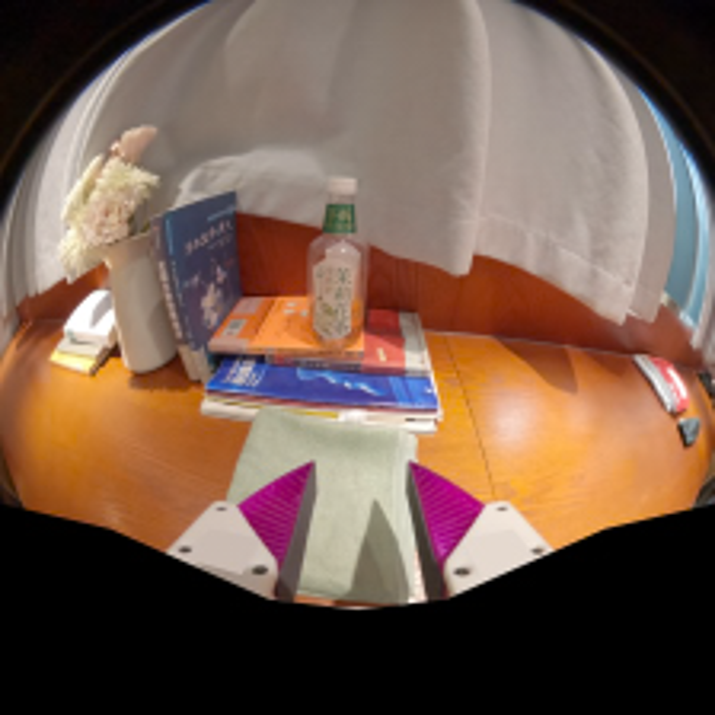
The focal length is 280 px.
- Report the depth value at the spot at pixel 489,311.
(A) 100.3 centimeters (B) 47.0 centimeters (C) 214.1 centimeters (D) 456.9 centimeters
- (B) 47.0 centimeters
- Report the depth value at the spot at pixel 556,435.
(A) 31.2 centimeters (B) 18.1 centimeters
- (A) 31.2 centimeters
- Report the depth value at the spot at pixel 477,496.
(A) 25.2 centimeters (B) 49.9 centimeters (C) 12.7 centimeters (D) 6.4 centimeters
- (A) 25.2 centimeters
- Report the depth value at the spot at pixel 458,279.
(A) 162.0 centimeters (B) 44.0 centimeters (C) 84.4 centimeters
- (B) 44.0 centimeters
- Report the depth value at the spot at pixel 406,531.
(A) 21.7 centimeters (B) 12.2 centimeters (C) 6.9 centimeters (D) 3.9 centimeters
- (A) 21.7 centimeters
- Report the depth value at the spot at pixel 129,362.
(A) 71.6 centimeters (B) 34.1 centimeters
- (B) 34.1 centimeters
